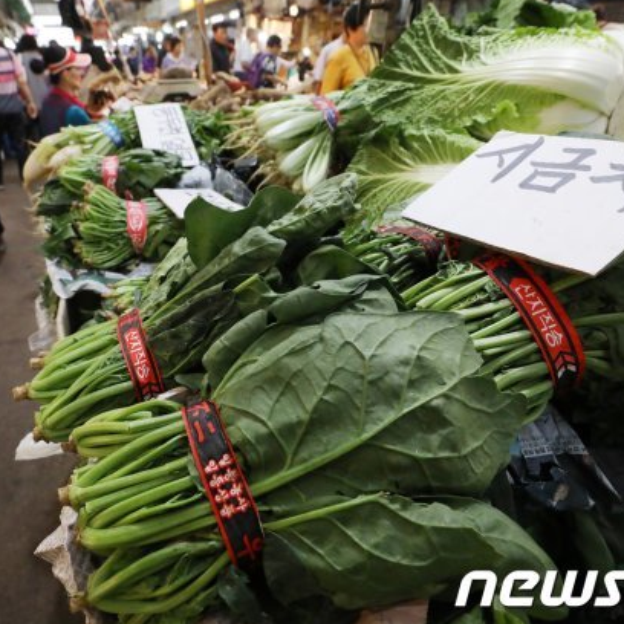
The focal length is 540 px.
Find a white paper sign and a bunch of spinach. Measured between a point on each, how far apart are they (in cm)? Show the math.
White paper sign: at (563, 195), depth: about 44.9 cm
Bunch of spinach: at (188, 300), depth: about 48.1 cm
Offset across the image: about 32.9 cm
Depth offset = 48.1 - 44.9 = 3.2 cm
Distance = sqrt(offset across the image^2 + depth offset^2) = sqrt(32.9^2 + 3.2^2) = 33.1 cm
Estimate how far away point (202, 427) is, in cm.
40.5
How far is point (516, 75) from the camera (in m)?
0.672
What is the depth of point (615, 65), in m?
0.615
